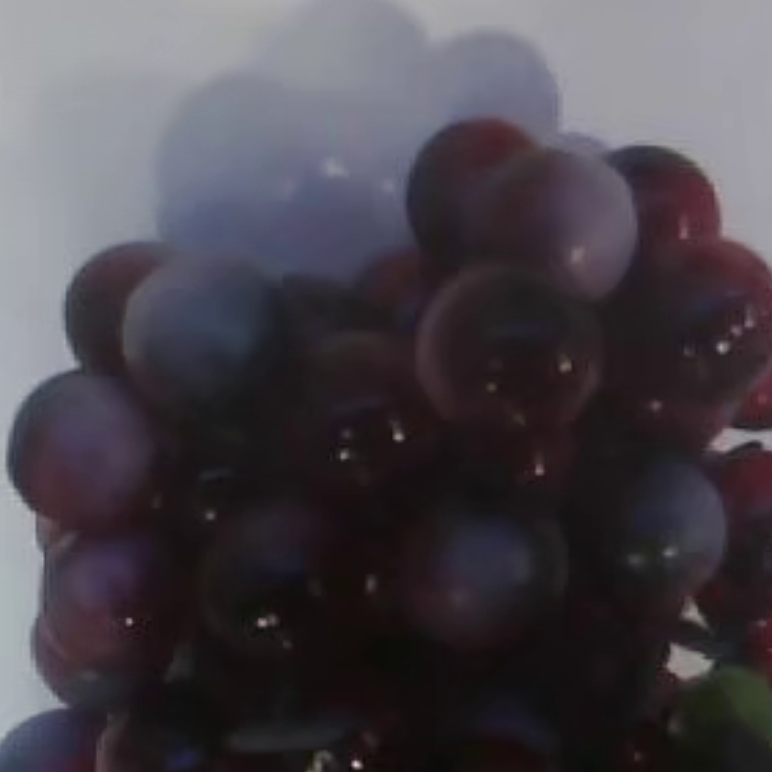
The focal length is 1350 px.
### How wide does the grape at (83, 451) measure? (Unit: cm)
1.8 cm

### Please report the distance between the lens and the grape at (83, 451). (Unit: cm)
14.9 cm

